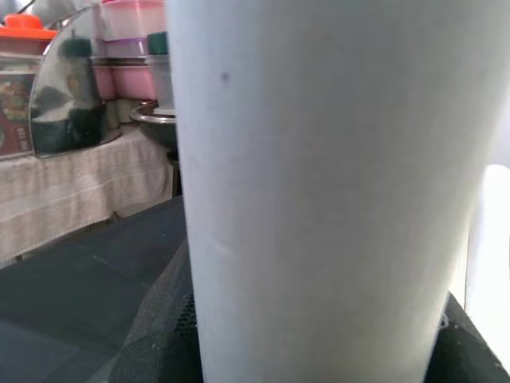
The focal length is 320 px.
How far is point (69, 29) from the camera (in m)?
0.759
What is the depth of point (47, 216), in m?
0.770
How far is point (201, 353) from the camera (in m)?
0.064
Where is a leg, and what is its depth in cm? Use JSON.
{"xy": [335, 192], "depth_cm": 4.6}
